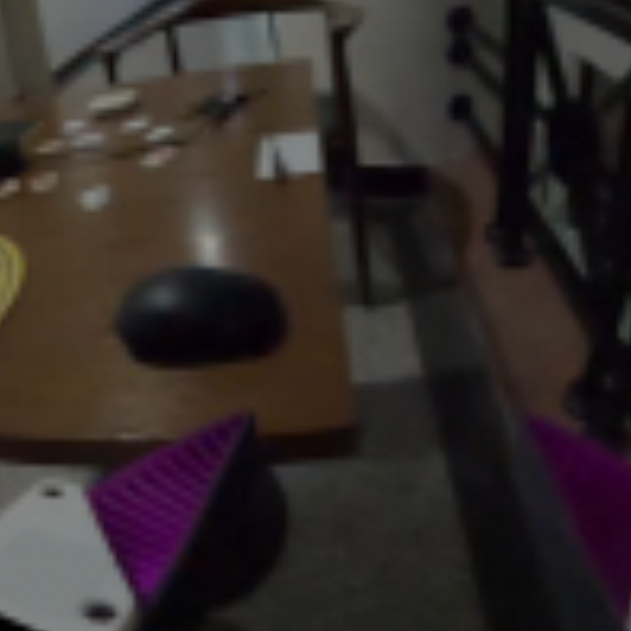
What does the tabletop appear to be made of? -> Wood, by appearance
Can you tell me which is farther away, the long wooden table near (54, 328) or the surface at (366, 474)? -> surface at (366, 474)
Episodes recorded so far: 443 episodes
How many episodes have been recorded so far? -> A total of 443 episodes have been recorded so far.
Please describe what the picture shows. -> The picture shows a brown table with a dark, rounded object resembling a computer mouse and several small pale items on it, with purple and black gripper fingers in the foreground and dark furniture or equipment to the right.
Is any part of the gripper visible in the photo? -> Yes, parts of the gripper are visible.
